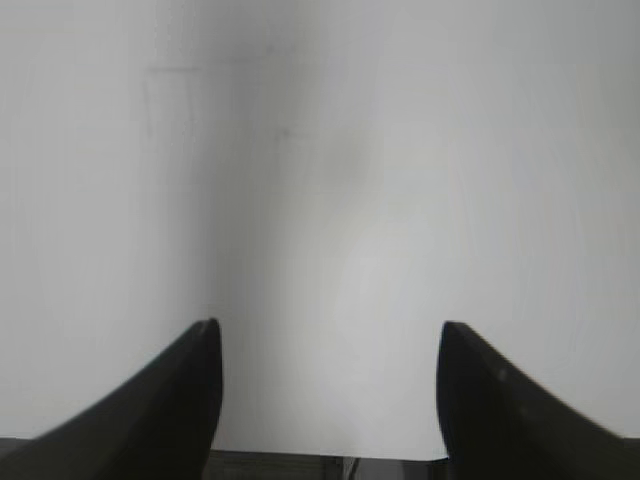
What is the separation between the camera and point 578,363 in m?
0.30

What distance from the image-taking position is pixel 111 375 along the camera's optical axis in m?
0.34

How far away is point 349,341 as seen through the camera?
1.035 ft

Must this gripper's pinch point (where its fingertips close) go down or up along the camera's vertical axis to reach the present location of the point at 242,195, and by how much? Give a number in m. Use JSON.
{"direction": "up", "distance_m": 0.051}

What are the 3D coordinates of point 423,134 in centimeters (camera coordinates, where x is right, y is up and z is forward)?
(5.8, 5.3, 28.5)

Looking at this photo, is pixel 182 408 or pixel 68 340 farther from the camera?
pixel 68 340

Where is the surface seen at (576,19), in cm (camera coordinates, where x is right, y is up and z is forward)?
(13.5, 11.0, 26.5)

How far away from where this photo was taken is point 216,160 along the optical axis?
301mm

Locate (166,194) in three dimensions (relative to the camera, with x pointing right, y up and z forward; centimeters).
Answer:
(-9.8, 2.0, 30.8)

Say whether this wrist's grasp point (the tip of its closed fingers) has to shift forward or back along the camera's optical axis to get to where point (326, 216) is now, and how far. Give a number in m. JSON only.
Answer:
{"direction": "forward", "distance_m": 0.181}

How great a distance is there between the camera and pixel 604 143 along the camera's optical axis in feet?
0.90

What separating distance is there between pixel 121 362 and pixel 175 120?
0.17 meters

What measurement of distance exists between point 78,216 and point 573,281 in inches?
12.09

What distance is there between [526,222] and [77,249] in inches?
11.04

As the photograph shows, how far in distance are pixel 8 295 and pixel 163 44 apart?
0.20 m

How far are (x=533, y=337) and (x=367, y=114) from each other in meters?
0.17

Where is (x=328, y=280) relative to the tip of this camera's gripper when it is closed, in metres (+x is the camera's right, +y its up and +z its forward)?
(0.001, -0.002, 0.189)

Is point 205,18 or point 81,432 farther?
point 205,18

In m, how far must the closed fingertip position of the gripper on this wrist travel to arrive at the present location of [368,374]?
0.21

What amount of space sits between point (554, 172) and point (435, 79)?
86mm

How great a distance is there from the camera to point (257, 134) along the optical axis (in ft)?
0.97

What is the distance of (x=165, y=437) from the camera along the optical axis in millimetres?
84

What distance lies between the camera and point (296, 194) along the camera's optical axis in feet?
0.98

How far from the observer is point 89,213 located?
315mm
